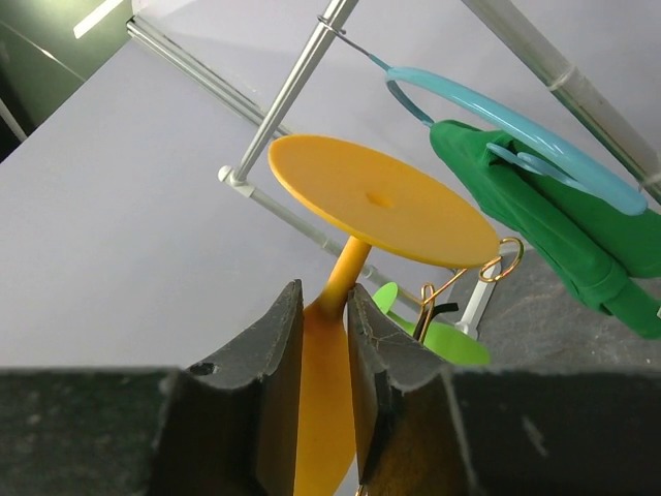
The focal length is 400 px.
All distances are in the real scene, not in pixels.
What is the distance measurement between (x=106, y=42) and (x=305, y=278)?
224.8 cm

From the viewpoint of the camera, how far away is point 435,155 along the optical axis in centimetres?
74.9

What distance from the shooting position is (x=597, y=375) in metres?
0.034

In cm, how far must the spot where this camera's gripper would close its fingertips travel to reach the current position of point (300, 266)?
77.5

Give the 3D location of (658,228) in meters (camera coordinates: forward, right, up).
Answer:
(0.326, 0.268, 0.017)

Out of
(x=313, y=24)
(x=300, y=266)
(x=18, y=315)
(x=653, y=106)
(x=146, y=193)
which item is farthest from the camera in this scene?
(x=300, y=266)

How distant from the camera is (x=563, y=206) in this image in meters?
0.319

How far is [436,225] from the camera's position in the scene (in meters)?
0.125

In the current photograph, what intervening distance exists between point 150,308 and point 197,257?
0.440ft

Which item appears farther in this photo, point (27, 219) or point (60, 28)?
point (60, 28)

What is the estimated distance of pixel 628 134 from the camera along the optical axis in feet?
0.993

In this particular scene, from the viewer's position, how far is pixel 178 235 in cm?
82.5

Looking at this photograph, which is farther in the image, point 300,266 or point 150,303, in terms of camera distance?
point 300,266

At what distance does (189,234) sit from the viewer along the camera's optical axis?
0.834 m

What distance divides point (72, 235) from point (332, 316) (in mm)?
782

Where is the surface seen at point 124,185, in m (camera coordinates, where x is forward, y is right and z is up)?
(0.800, -0.411, 0.127)

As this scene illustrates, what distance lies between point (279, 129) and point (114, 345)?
56.4 centimetres

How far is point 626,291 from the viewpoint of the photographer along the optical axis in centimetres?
37.8

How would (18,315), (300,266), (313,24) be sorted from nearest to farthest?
1. (313,24)
2. (18,315)
3. (300,266)

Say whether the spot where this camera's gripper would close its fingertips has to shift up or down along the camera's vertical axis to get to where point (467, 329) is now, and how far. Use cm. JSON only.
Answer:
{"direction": "down", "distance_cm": 14.0}

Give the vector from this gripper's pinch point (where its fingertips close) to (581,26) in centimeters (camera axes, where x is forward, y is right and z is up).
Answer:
(28.4, 27.6, 25.9)

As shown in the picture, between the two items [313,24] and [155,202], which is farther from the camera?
[155,202]

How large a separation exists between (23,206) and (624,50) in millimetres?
937

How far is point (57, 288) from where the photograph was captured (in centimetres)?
72.4

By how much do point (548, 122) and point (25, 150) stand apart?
89.7 centimetres

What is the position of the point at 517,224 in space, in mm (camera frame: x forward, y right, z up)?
(353, 165, 22)

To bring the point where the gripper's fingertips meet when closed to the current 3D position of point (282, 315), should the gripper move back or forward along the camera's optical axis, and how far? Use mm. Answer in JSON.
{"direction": "back", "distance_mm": 40}
